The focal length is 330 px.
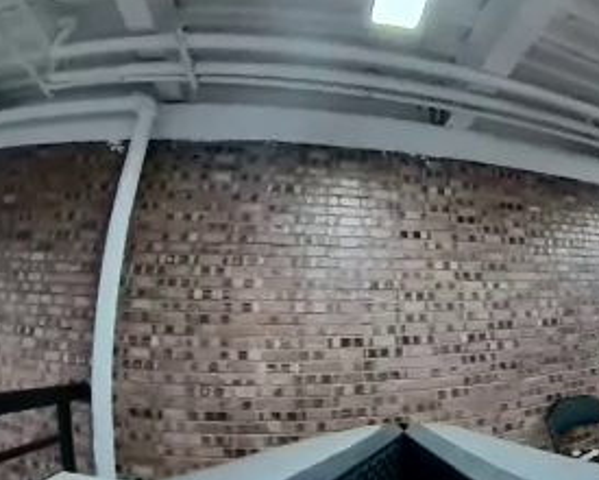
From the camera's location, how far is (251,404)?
1.560 m

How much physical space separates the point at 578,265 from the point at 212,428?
8.156ft

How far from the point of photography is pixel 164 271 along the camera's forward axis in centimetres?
178.2

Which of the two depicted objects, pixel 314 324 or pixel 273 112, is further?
pixel 273 112

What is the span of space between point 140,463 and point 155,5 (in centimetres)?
225.9

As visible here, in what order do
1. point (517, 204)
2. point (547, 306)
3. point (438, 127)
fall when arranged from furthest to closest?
point (438, 127)
point (517, 204)
point (547, 306)

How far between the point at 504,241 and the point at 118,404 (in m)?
2.380

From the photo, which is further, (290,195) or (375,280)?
(290,195)

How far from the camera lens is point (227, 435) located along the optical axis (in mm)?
1517

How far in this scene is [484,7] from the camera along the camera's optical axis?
57.55 inches

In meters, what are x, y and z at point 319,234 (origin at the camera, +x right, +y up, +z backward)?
(0.104, 0.031, -1.822)

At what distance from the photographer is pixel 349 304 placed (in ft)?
5.569

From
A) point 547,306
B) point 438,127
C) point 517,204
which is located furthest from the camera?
point 438,127

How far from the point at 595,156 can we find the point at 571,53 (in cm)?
102.1

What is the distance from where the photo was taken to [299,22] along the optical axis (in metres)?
1.840

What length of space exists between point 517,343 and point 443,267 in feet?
2.168

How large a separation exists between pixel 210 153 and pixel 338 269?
3.332 feet

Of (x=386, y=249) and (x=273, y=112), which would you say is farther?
(x=273, y=112)

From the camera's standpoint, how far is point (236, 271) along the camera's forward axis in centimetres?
177.0

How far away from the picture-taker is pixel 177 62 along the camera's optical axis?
1.725m

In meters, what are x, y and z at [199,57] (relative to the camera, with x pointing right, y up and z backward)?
(-0.639, 1.074, -1.927)

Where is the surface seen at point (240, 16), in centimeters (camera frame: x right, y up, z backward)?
(-40.9, 130.5, -183.7)

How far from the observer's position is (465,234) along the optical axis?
1.806 metres
